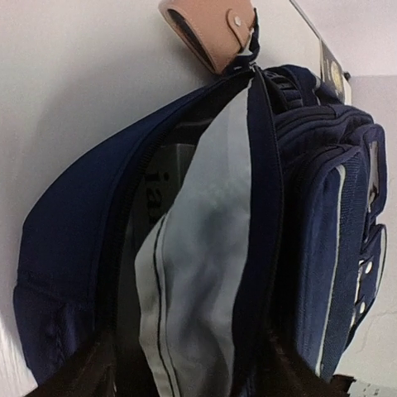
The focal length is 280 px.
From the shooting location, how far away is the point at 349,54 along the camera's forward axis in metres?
0.55

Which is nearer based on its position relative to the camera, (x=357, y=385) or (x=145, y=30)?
(x=145, y=30)

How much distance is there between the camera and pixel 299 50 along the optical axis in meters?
0.38

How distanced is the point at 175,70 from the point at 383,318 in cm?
77.4

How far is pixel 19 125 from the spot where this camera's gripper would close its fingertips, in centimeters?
13.4

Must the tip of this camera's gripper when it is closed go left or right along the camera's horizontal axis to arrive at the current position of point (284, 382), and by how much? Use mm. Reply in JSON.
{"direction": "right", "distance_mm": 28}

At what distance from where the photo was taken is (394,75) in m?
0.58

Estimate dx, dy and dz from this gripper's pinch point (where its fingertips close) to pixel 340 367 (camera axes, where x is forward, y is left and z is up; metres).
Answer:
(0.566, -0.429, -0.451)

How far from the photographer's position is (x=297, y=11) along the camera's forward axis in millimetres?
367

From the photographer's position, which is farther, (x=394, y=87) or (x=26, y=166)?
(x=394, y=87)

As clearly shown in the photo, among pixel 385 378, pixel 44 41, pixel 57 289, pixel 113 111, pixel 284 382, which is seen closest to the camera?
pixel 284 382

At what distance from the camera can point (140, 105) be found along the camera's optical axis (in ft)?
0.61

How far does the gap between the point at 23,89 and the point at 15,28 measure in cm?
3.7

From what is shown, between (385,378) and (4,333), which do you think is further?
(385,378)

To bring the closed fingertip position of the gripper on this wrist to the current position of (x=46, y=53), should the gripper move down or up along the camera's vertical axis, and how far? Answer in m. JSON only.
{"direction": "up", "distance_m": 0.134}

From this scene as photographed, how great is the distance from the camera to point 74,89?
14.9 centimetres

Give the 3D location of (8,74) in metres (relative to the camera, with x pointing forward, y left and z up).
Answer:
(0.118, 0.102, 0.066)

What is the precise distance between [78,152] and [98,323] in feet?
0.35

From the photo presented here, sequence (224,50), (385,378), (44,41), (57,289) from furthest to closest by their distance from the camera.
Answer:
1. (385,378)
2. (224,50)
3. (44,41)
4. (57,289)

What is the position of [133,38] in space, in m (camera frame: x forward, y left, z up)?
(0.172, 0.045, 0.112)

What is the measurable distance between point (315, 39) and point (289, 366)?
52.9 cm

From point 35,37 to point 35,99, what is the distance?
0.04 meters

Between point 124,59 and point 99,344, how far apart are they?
17.0cm

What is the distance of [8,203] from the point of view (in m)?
0.13

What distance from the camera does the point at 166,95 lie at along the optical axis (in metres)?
0.20

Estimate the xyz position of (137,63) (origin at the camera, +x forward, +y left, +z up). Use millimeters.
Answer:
(178, 42, 94)

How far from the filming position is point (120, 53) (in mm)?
167
